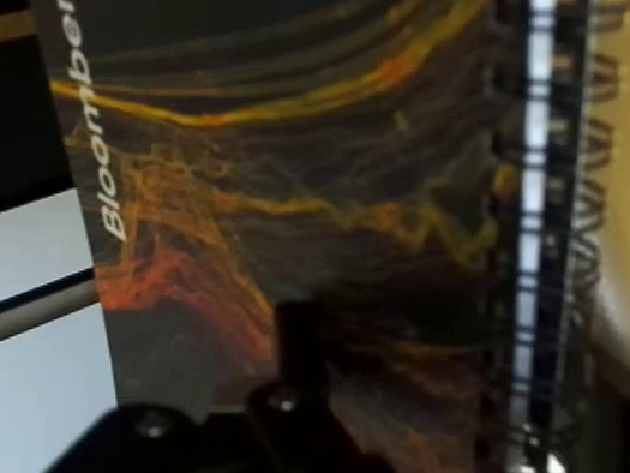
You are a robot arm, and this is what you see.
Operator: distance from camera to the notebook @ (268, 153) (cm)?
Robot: 15.1 cm
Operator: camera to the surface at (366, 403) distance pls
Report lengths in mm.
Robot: 156 mm
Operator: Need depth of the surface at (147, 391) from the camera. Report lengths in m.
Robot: 0.228 m
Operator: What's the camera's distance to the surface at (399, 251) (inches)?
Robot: 5.4 in
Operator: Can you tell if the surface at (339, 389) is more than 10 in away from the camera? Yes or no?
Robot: No
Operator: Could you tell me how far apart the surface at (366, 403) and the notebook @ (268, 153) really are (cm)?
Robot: 4.8 cm
